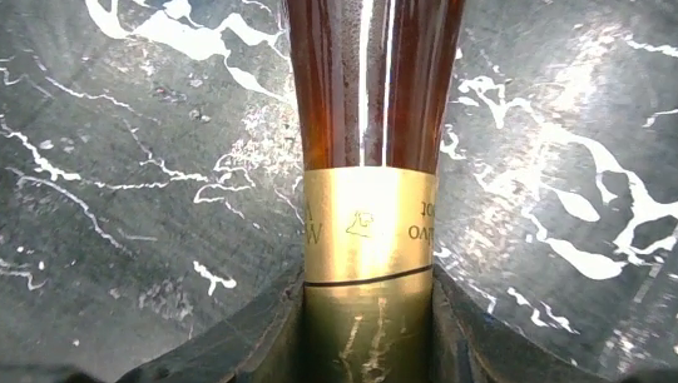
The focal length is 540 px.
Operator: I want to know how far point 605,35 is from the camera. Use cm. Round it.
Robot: Somewhere near 18 centimetres.
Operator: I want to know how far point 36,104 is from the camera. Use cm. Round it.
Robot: Somewhere near 19 centimetres.
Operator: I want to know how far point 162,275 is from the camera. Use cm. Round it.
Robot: Somewhere near 19 centimetres.
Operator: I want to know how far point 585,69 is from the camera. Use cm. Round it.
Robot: Somewhere near 18 centimetres.
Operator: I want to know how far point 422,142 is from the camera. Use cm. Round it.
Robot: Somewhere near 12 centimetres.
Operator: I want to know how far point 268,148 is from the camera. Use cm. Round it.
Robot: Somewhere near 19 centimetres.
